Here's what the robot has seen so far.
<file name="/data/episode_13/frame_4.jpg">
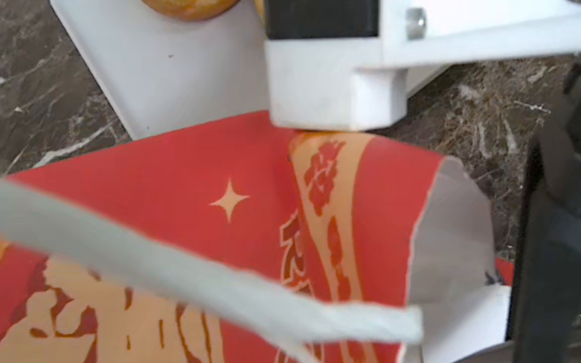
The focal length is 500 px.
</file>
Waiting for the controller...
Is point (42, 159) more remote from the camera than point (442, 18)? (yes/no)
yes
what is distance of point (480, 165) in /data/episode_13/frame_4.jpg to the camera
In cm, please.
roughly 28.6cm
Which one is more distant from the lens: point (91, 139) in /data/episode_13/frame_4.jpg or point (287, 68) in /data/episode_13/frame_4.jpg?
point (91, 139) in /data/episode_13/frame_4.jpg
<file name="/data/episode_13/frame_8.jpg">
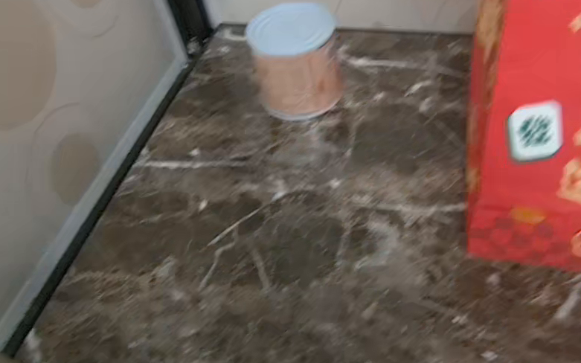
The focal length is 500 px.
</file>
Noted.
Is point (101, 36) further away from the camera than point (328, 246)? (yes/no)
yes
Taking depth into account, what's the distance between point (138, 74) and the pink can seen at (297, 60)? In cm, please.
roughly 21.0cm
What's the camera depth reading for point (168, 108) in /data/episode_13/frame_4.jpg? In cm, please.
roughly 35.7cm
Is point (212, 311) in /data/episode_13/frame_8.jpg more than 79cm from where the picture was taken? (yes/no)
no
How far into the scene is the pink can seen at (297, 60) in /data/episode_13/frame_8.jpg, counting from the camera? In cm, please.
roughly 40.4cm
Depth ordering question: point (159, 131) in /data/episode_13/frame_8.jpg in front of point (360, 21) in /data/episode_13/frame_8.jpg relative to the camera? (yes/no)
yes
